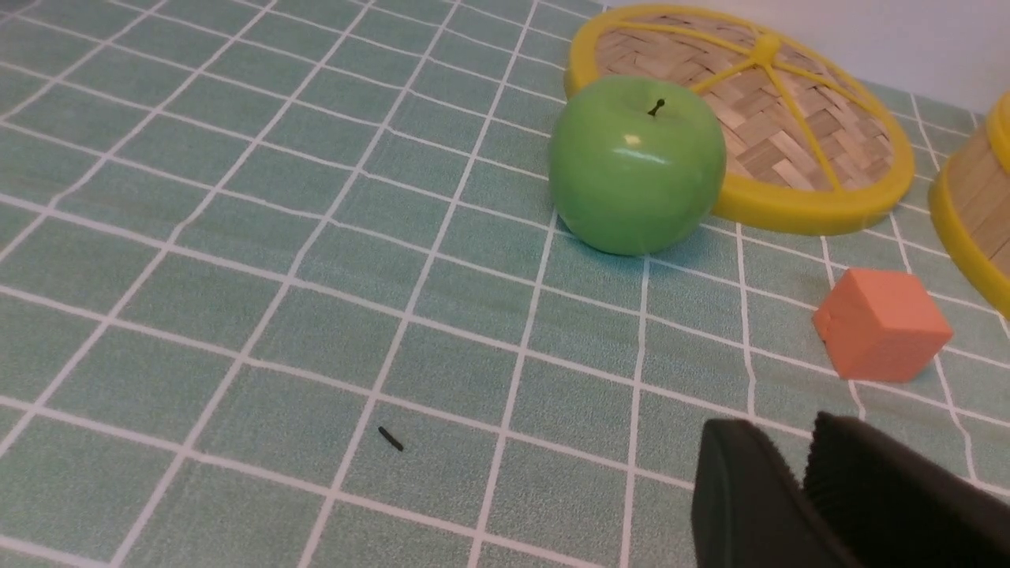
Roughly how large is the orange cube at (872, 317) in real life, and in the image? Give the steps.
Real size ≈ 5.6 cm
Edges: (844, 272), (912, 378)
Apparent size = √((912 − 844)² + (378 − 272)²) = 126 px
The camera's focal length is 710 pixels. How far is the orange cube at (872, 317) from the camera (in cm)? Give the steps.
Distance = focal length × real size ÷ apparent size = 710 × 5.6 ÷ 126 = 31.6 cm
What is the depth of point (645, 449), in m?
0.265
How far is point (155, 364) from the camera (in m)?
0.244
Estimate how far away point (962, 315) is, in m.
0.366
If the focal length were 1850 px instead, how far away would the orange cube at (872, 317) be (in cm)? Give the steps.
Distance = focal length × real size ÷ apparent size = 1850 × 5.6 ÷ 126 = 82.2 cm
